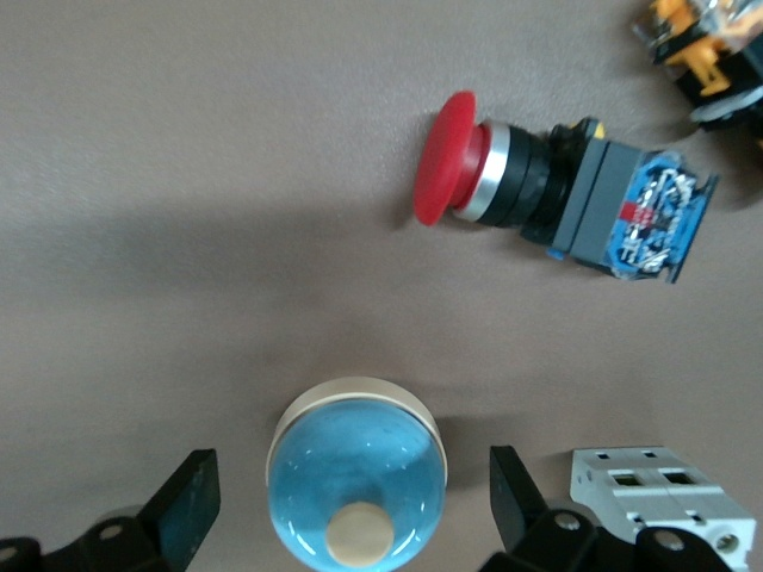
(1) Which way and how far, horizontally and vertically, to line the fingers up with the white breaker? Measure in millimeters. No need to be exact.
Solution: Right 91 millimeters and down 3 millimeters.
